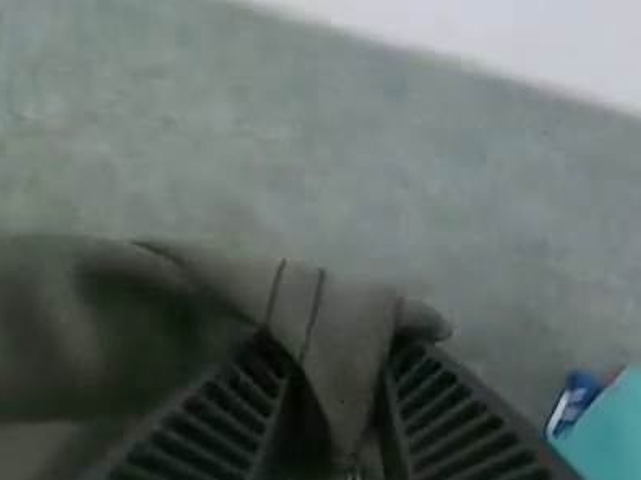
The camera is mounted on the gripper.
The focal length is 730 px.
> Check: the spot at pixel (352, 419) nearer than 30 centimeters to camera? Return a boolean.
true
> For this image, determine the depth of the spot at pixel (575, 393). Round it.
41 centimeters
> Give the 3D distance separating the spot at pixel (83, 5) and the spot at pixel (318, 372). Round it.
45 centimeters
> The spot at pixel (562, 4) closer than 20 centimeters to the lens? Return a boolean.
false
